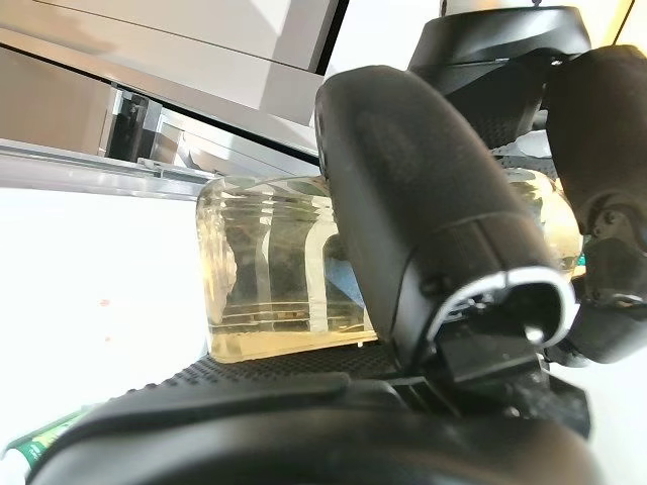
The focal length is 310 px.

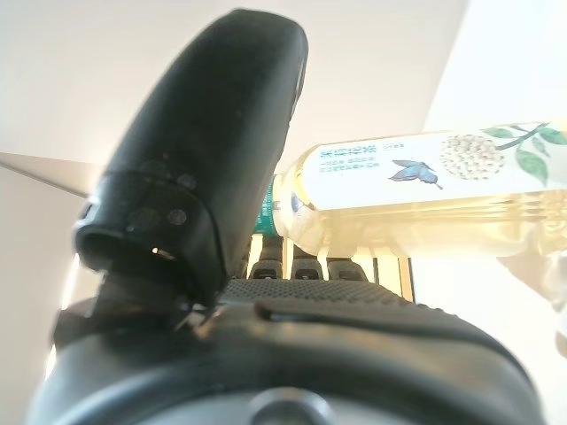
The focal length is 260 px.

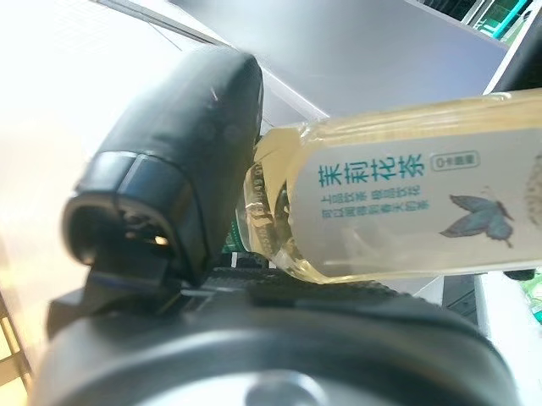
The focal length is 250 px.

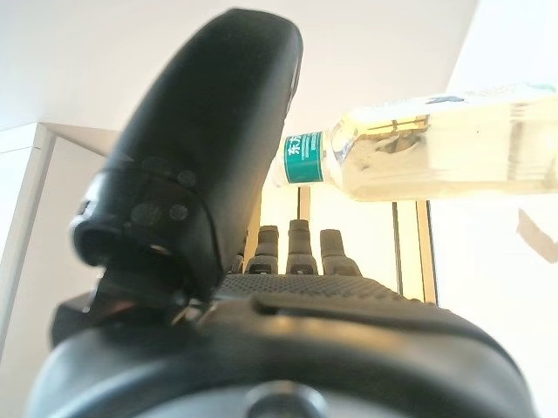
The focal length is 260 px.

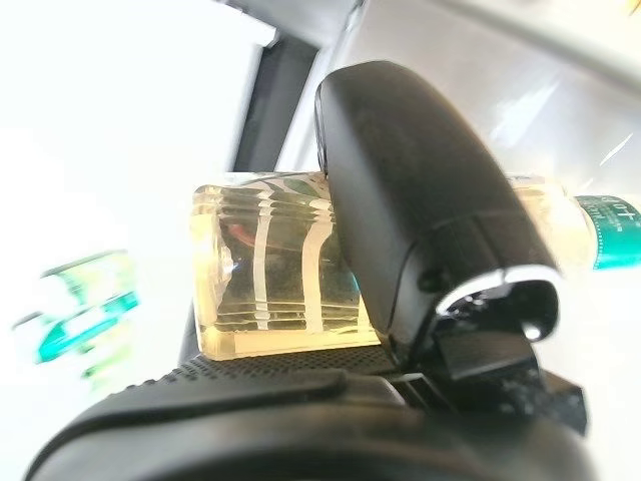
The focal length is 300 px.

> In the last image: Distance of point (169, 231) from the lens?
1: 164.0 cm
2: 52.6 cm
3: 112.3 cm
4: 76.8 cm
2
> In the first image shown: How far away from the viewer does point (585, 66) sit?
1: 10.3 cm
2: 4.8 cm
1
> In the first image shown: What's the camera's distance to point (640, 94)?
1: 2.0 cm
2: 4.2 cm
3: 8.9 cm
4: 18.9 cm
3
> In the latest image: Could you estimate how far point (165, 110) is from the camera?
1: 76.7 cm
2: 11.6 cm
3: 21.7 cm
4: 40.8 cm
4
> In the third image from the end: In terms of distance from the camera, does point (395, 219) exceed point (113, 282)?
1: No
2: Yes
2
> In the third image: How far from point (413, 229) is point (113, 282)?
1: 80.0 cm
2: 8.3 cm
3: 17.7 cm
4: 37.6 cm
2
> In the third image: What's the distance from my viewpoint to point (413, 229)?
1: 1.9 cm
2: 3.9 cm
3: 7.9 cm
3
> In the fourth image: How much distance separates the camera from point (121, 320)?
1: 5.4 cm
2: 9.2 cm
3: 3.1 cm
1
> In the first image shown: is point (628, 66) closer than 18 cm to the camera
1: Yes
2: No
1
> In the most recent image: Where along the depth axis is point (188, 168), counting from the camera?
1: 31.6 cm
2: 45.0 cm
2
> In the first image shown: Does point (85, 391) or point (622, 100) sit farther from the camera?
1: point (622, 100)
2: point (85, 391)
2
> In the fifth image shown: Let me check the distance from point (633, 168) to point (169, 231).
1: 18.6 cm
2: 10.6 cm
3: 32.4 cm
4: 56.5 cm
4
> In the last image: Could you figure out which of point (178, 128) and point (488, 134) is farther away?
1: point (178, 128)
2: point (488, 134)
1
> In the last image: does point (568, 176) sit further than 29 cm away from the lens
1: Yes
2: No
2
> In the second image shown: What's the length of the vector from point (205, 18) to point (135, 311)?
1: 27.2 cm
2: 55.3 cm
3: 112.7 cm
1
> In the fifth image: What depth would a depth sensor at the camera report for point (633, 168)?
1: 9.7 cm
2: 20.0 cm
2
